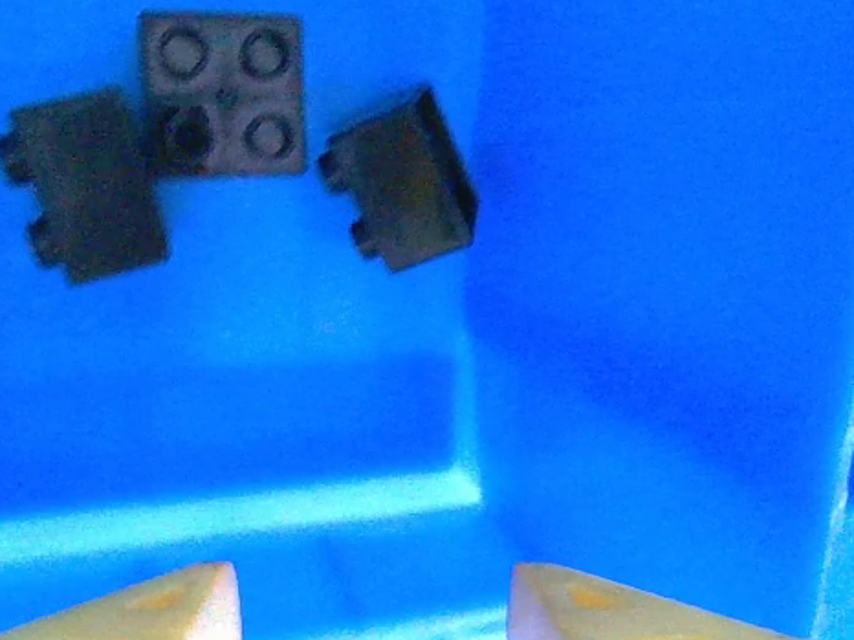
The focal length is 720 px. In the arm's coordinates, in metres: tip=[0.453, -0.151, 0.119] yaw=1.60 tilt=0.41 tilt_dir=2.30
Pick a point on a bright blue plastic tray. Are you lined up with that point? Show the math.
Bright blue plastic tray: pixel (700, 88)
Spot straight below the gripper: (251, 403)
Offset right in the picture ≈ 0.064 m
Offset up in the picture ≈ 0.068 m
Picture right, in the arm's axes = (cos(yaw), sin(yaw)) = (cos(1.60), sin(1.60)) = (-0.029, 1.000)
Picture up, in the arm's axes = (-sin(yaw), cos(yaw)) = (-1.000, -0.029)
Move = offset right × picture right + offset up × picture up = 0.064 × (-0.029, 1.000) + 0.068 × (-1.000, -0.029) = (-0.070, 0.062) m
Goal = tip + move = (0.453, -0.151) + (-0.070, 0.062) = (0.383, -0.089) m
Length of the move = √((-0.070)² + 0.062²) = 0.094 m
Lined up (within 0.02 m)? 0.094 ≥ 0.02, so no
